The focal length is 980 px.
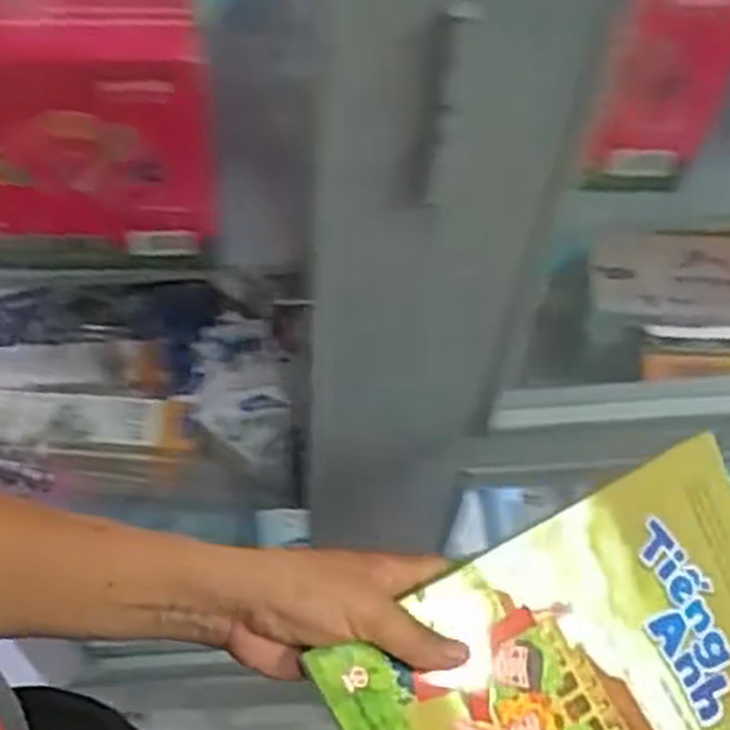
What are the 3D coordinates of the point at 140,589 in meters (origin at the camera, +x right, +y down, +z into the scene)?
(-0.104, 0.104, 0.439)

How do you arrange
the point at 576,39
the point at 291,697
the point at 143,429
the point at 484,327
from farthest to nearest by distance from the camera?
1. the point at 291,697
2. the point at 143,429
3. the point at 484,327
4. the point at 576,39

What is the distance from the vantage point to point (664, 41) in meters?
0.505

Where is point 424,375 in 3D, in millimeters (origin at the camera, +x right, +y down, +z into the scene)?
(35, 7, 595)

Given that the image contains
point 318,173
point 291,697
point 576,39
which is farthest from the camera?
point 291,697

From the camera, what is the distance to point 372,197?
487 millimetres

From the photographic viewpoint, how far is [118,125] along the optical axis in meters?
0.467

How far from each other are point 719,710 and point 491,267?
0.868 feet

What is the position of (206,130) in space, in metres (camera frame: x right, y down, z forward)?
(-0.075, -0.110, 0.471)

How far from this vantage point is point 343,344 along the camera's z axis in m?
0.576

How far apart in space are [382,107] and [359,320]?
14.0 cm

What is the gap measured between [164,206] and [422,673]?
0.267 meters

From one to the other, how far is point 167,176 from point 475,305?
6.87 inches

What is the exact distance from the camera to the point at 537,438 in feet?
2.334

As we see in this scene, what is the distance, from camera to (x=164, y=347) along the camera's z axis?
795mm

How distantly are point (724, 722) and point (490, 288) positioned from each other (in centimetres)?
26.2

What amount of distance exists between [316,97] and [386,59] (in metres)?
0.037

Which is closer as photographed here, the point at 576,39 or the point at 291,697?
the point at 576,39

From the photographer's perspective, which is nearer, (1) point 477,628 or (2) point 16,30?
(2) point 16,30

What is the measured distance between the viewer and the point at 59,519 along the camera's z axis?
453mm

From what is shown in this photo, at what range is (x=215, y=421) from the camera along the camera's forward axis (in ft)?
2.406

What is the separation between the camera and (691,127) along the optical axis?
1.801ft

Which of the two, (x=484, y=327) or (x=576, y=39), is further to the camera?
(x=484, y=327)
